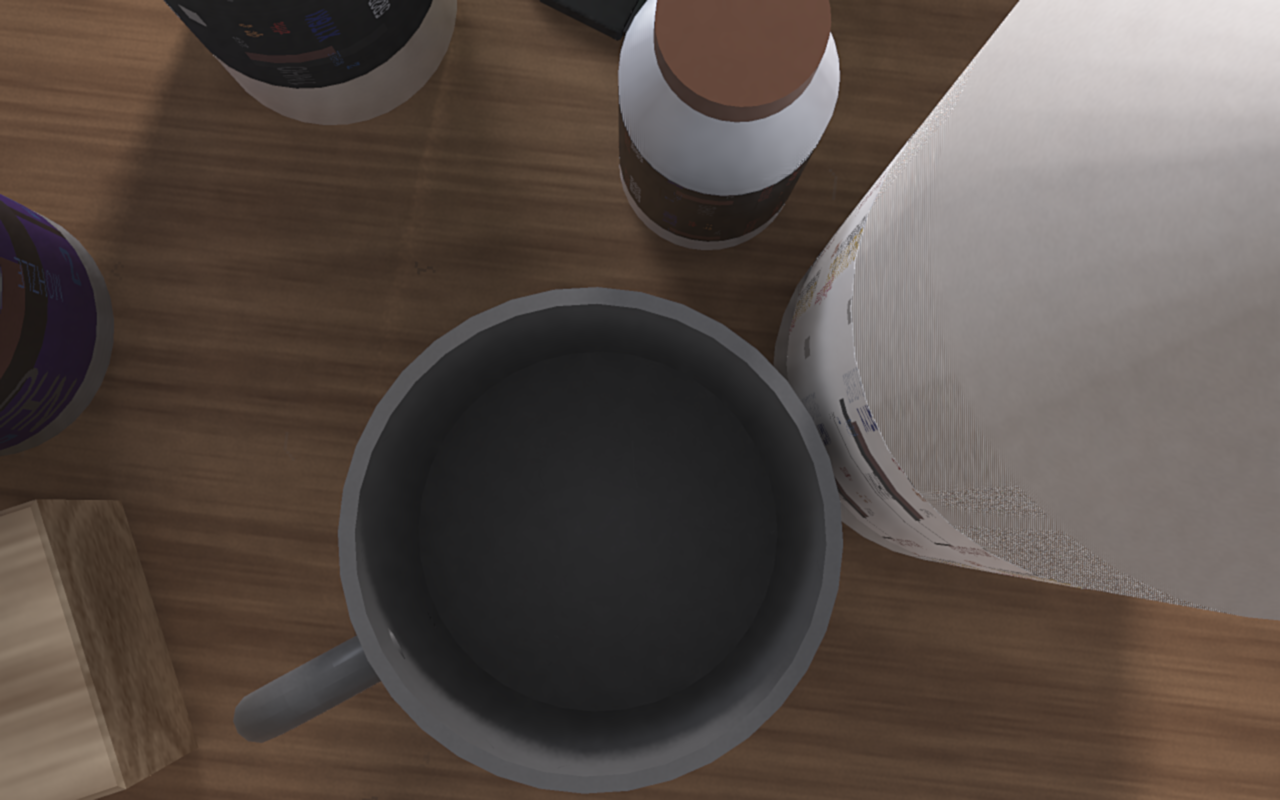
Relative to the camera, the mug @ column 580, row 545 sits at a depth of 44.4 cm.
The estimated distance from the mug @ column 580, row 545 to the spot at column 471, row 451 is 3.4 cm.
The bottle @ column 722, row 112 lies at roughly 32.5 cm from the camera.
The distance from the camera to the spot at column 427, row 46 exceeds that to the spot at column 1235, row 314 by 25.1 cm.
